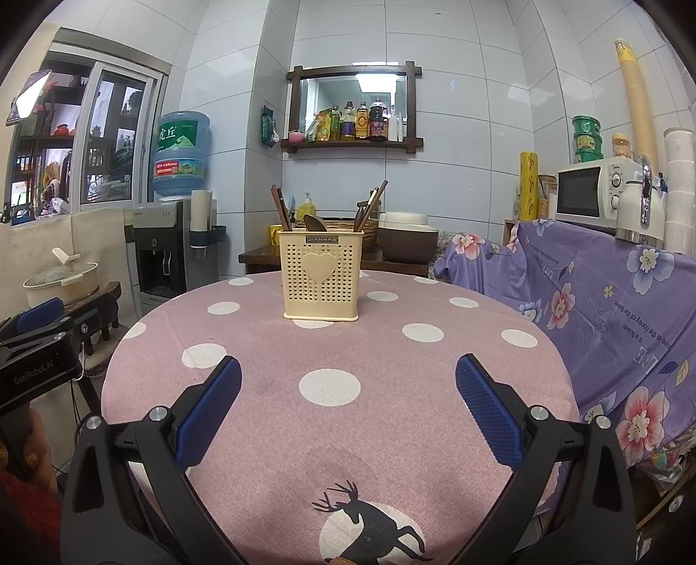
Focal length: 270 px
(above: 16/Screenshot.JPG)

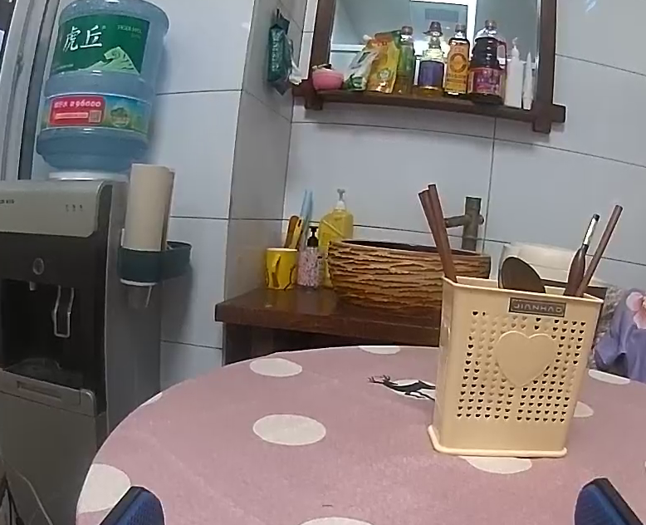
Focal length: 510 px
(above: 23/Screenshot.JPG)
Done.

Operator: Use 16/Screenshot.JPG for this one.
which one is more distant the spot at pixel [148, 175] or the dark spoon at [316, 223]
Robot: the spot at pixel [148, 175]
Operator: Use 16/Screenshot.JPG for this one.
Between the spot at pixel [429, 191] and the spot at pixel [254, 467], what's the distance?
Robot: 141.4 cm
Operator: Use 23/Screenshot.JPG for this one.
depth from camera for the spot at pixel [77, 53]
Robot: 91.2 cm
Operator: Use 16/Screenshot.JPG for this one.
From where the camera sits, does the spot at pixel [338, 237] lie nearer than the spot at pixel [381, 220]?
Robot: yes
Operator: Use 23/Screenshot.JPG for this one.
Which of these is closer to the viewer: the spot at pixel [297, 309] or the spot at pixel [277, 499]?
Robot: the spot at pixel [277, 499]
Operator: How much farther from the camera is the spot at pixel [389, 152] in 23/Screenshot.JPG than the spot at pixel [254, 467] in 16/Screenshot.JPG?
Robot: 127.9 cm
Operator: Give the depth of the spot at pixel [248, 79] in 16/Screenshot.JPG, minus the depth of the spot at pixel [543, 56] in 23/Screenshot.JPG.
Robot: -36.6 cm
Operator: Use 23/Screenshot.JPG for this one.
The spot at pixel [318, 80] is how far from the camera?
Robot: 138.4 cm
